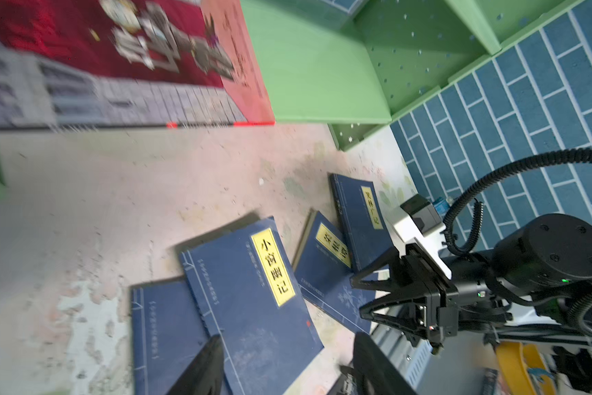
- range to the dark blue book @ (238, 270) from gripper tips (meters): 0.196
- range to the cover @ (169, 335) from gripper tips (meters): 0.189
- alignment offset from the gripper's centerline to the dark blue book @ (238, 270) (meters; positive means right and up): [-0.057, -0.099]
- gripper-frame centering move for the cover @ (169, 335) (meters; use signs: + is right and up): [-0.114, -0.118]
